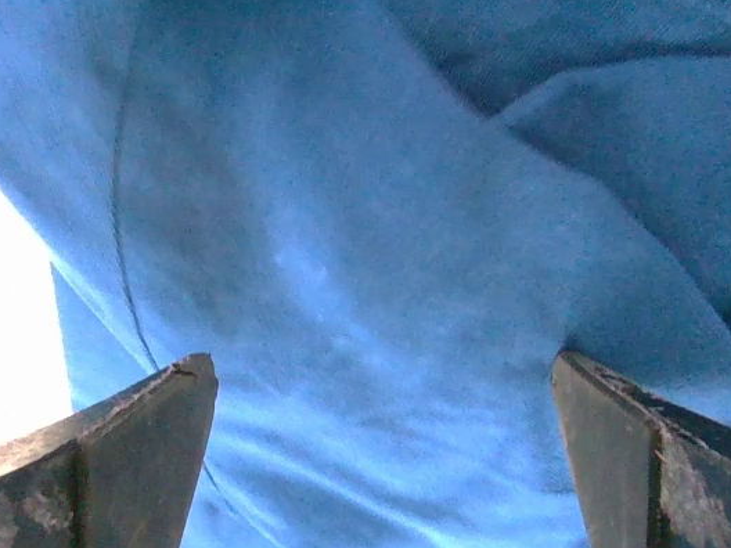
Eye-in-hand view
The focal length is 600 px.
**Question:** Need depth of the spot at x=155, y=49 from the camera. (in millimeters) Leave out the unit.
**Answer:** 141

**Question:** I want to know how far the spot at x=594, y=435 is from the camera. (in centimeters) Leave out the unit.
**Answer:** 11.7

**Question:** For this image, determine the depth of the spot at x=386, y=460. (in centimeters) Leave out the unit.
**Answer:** 18.2

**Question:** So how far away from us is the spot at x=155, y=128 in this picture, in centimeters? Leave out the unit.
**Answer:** 15.3

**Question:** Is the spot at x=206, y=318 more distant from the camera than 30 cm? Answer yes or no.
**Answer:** No

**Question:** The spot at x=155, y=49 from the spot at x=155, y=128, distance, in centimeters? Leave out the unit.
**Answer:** 2.0

